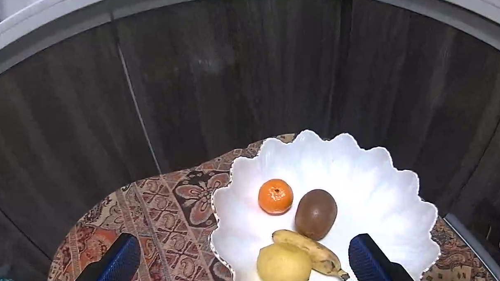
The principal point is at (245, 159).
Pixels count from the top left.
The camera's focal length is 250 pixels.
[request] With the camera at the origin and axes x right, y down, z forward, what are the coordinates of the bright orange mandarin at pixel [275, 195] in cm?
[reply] (4.0, 4.2, 32.6)
